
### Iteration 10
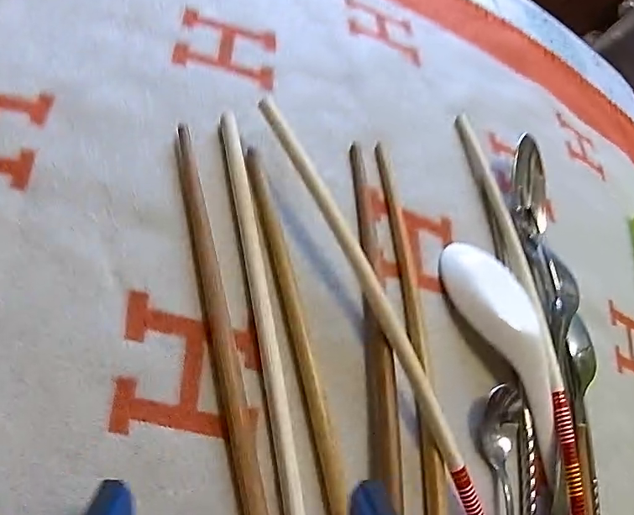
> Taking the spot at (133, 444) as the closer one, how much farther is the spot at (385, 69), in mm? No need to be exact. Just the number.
131

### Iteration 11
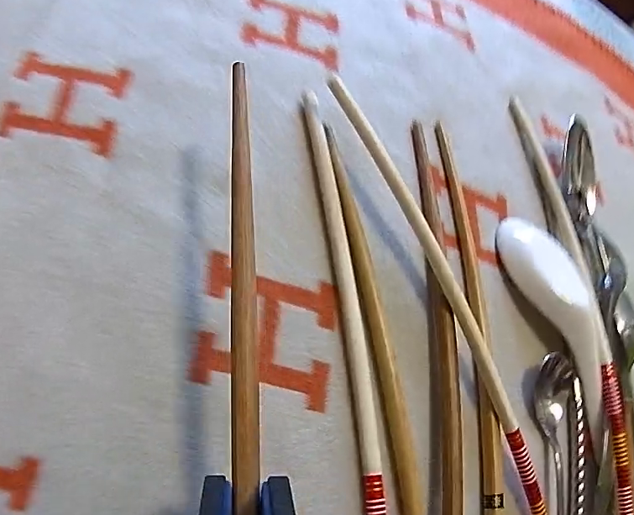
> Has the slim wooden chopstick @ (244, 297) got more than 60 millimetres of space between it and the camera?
Yes
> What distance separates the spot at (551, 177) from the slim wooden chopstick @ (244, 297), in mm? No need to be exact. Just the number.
188
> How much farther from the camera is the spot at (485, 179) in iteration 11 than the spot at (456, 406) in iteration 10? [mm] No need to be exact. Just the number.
46
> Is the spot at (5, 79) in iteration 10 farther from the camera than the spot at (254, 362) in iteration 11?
Yes
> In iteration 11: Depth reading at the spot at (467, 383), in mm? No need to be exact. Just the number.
189
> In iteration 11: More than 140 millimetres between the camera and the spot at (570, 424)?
Yes
